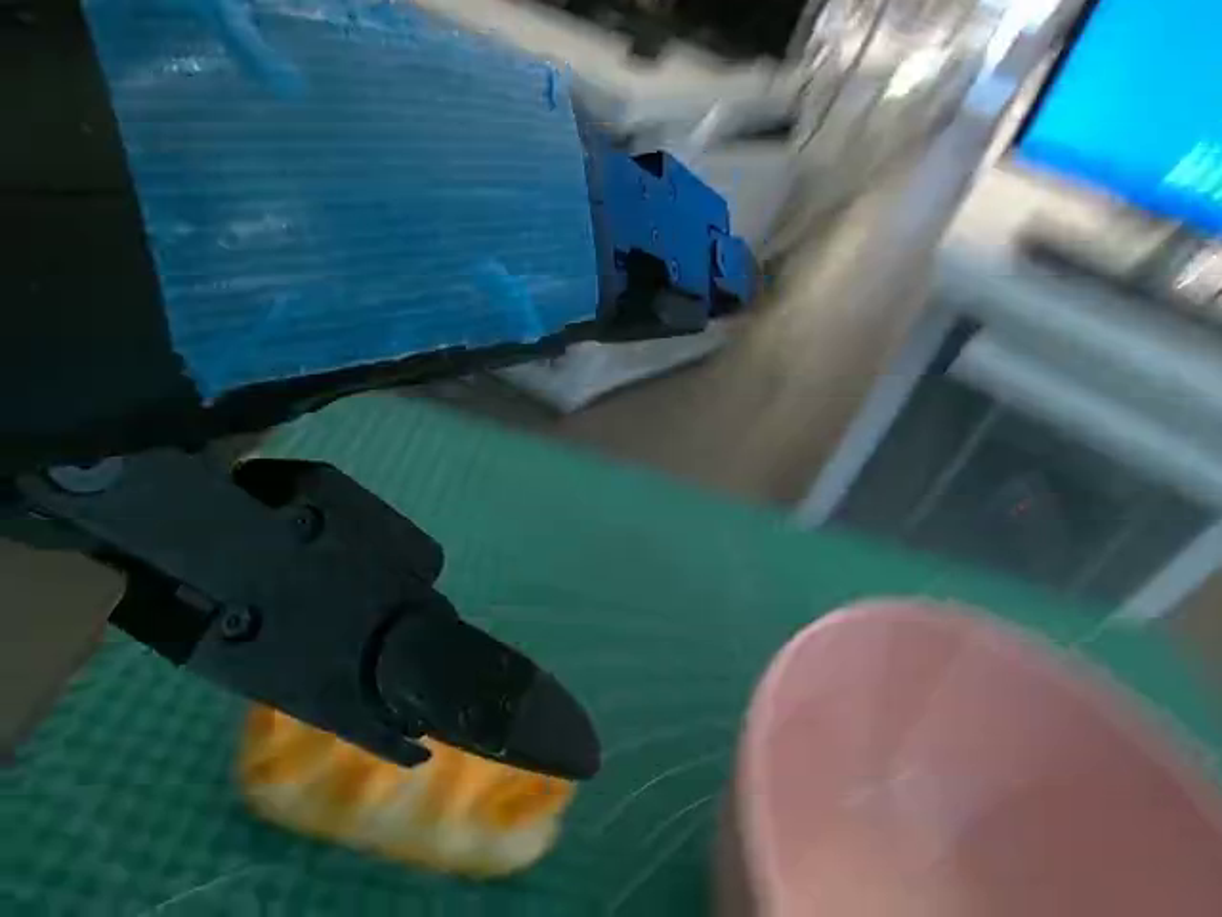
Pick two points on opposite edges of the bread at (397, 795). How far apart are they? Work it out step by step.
Real span ≈ 10.9 cm
Endpoints: (240, 753), (555, 839)
Span in pixels = sqrt((555 - 240)^2 + (839 - 753)^2) = 327 px
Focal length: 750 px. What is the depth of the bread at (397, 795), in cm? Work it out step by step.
Distance = focal length * real span / span in pixels = 750 * 10.9 / 327 = 25.0 cm
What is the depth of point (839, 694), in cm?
29.9
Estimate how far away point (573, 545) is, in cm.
40.1
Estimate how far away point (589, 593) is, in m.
0.378
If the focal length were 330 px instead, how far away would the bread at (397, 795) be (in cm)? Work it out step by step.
Distance = focal length * real span / span in pixels = 330 * 10.9 / 327 = 11.0 cm
